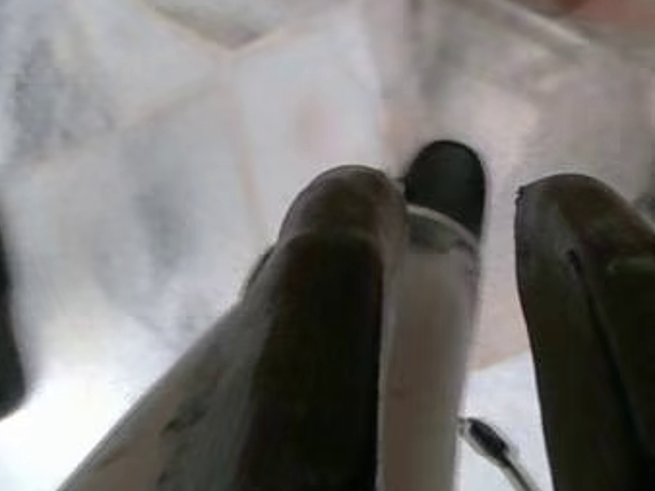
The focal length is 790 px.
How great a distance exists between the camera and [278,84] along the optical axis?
62.8 centimetres

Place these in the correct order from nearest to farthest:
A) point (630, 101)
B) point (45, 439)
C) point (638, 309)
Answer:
1. point (638, 309)
2. point (630, 101)
3. point (45, 439)

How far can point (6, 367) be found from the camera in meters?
0.675

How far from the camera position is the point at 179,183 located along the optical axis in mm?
651

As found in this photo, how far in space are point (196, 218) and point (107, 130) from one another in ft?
0.332

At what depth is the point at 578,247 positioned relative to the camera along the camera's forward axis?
77 mm

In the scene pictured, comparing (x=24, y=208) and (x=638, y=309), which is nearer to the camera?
(x=638, y=309)

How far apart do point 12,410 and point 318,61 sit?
1.242 ft

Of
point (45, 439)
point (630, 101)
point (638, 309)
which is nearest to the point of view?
point (638, 309)

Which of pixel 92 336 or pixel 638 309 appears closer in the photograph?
pixel 638 309

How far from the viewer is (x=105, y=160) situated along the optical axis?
65.3cm

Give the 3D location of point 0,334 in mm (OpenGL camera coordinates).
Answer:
(-263, -70, -671)

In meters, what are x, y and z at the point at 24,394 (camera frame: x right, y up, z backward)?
(-0.250, -0.121, -0.693)

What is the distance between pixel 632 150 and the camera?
24.01 inches

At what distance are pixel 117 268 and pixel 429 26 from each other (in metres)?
0.324

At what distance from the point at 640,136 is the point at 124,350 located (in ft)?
1.507

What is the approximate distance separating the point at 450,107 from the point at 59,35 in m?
0.322

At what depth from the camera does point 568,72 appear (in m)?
0.603

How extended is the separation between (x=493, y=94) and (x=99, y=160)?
1.065 feet

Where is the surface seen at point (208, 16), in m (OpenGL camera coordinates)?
(-0.096, 0.184, -0.623)

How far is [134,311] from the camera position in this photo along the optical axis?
2.213 feet

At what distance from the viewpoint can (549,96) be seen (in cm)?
60.8

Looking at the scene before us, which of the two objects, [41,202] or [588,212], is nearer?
[588,212]
